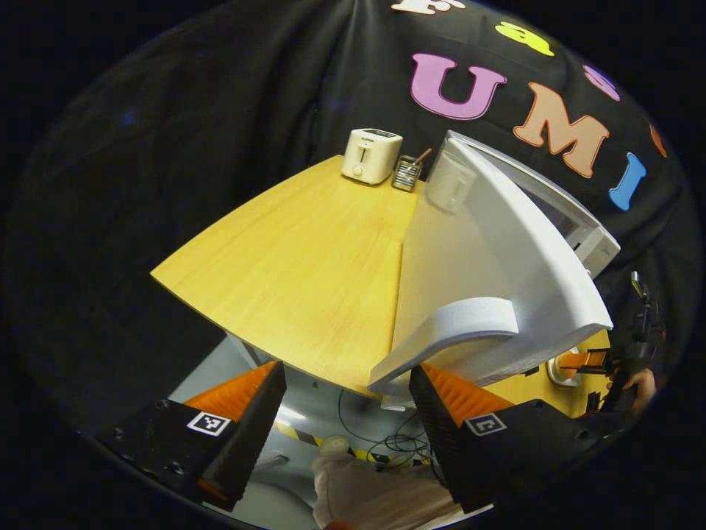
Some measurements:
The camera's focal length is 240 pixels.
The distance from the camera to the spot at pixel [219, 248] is 34.5 centimeters.
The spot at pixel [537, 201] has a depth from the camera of 29.5 centimeters.
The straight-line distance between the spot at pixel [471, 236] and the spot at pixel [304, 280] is 24.1 centimeters.
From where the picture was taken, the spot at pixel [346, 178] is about 64.3 centimeters away.
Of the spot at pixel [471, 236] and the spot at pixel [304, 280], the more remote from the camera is the spot at pixel [304, 280].
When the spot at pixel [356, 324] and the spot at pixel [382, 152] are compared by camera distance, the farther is the spot at pixel [382, 152].
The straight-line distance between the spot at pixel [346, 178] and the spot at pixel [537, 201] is 50.7 centimeters.
